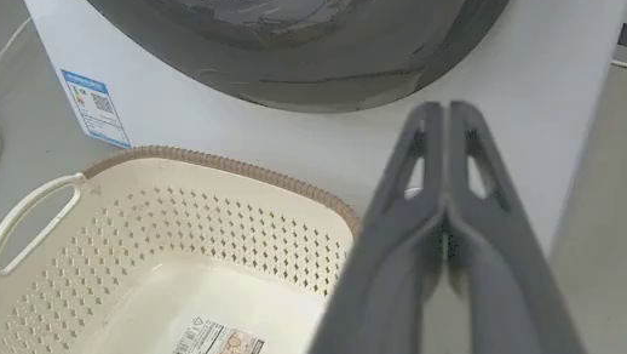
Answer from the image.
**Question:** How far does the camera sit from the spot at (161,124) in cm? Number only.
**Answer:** 73.8

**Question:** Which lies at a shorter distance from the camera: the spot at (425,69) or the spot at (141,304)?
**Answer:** spot at (425,69)

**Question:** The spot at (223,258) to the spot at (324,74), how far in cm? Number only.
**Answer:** 30.7

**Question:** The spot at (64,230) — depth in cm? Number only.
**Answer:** 62.5

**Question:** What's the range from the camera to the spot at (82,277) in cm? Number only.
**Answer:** 65.9

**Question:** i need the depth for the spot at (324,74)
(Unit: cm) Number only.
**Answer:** 47.8

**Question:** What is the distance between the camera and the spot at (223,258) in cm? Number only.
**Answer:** 71.0

